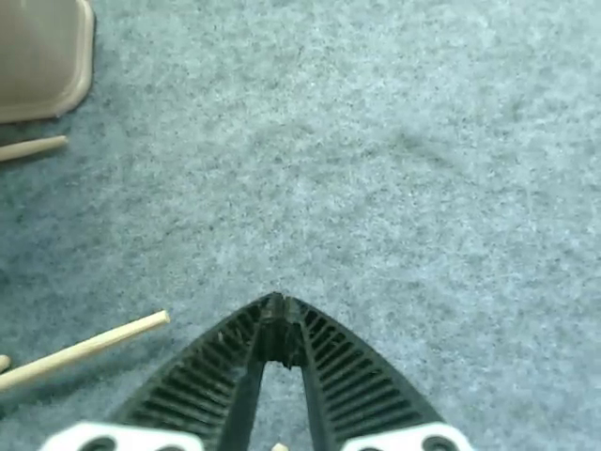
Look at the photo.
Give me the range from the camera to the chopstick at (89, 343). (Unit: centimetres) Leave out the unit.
14.3

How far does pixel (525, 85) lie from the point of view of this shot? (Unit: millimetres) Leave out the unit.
189

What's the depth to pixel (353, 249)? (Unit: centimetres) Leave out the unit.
16.1

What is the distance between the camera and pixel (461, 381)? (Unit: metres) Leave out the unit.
0.143

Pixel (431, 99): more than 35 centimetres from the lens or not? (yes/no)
no

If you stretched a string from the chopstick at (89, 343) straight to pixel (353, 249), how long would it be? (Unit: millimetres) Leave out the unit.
98

